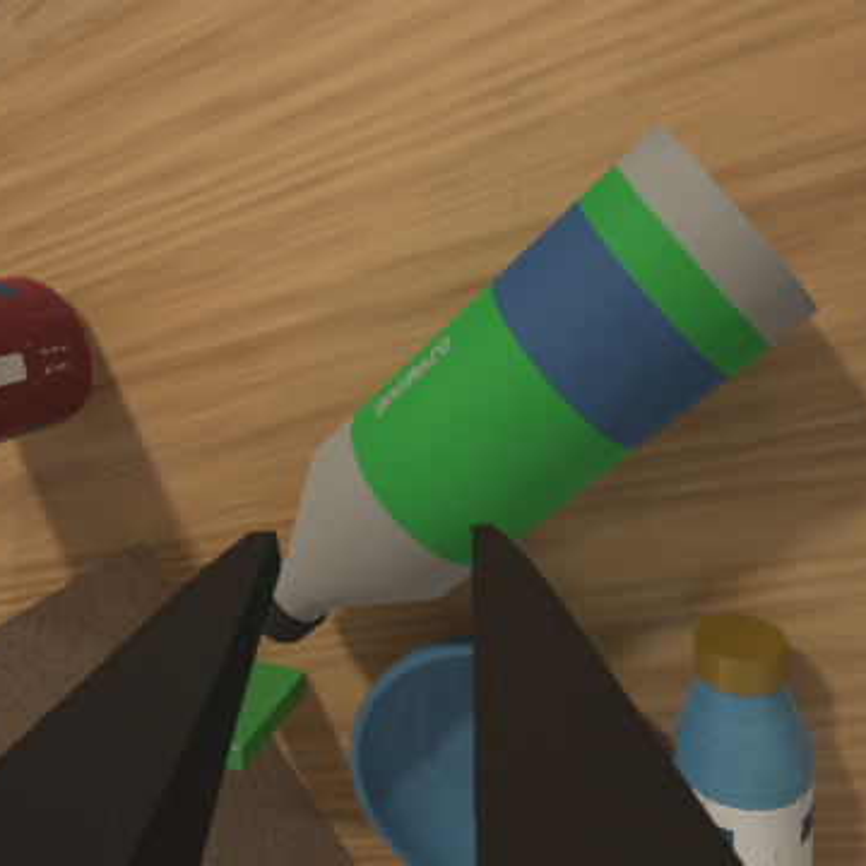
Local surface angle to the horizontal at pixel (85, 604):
90°
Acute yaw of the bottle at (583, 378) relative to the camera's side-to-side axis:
44°
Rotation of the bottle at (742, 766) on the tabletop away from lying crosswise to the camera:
83°
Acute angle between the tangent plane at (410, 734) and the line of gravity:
54°
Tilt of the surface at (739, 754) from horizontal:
23°
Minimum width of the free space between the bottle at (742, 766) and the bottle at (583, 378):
6.7 centimetres
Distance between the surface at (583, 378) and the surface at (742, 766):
14.3 centimetres
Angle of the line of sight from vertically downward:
24°
